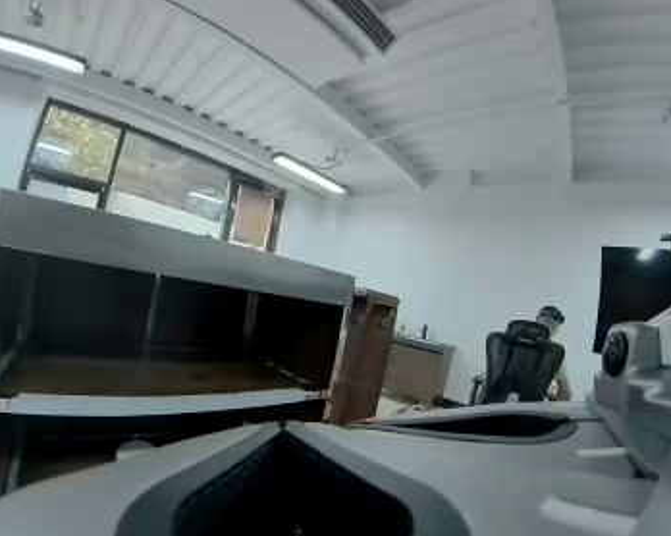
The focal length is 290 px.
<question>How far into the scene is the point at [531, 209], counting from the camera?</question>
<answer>3.156 meters</answer>
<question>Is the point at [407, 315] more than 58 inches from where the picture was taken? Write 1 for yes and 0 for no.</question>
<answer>1</answer>
